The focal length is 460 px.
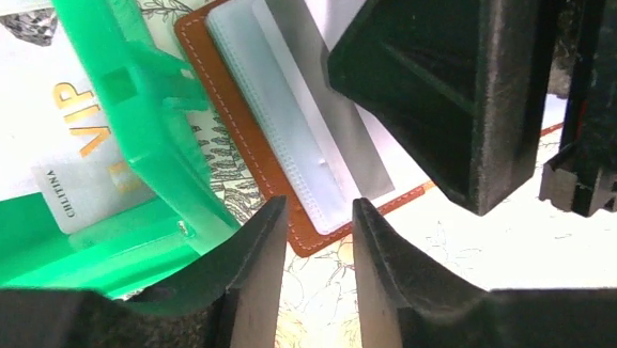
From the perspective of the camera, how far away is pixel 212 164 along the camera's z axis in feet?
0.597

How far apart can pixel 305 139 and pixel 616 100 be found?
0.122 m

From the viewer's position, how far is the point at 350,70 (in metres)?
0.141

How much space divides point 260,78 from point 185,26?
34 mm

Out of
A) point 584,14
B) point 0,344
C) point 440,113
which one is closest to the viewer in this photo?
point 0,344

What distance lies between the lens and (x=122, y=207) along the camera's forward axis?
17.7 cm

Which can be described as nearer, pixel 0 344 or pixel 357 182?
pixel 0 344

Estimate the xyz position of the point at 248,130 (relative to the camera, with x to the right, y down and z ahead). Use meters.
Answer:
(-0.023, -0.017, 0.179)

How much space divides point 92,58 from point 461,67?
0.280 feet

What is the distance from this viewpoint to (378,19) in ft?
0.396

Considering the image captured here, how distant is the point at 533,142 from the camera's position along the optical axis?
94 mm

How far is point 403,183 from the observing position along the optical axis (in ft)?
0.607

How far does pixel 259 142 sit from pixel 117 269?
0.067 m

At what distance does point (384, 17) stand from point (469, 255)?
11.4cm

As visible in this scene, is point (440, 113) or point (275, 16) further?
point (275, 16)

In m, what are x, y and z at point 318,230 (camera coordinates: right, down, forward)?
(0.004, 0.022, 0.186)

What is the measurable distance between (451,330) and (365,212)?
8.3cm

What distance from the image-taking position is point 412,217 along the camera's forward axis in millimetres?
188

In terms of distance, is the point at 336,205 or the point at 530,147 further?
the point at 336,205

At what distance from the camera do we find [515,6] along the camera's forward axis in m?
0.072

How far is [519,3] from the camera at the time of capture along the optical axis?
2.84 inches

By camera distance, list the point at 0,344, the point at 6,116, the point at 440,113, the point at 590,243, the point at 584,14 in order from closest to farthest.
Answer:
the point at 0,344 → the point at 584,14 → the point at 440,113 → the point at 6,116 → the point at 590,243

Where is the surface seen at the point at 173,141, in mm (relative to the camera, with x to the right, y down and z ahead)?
(-33, -8, 115)
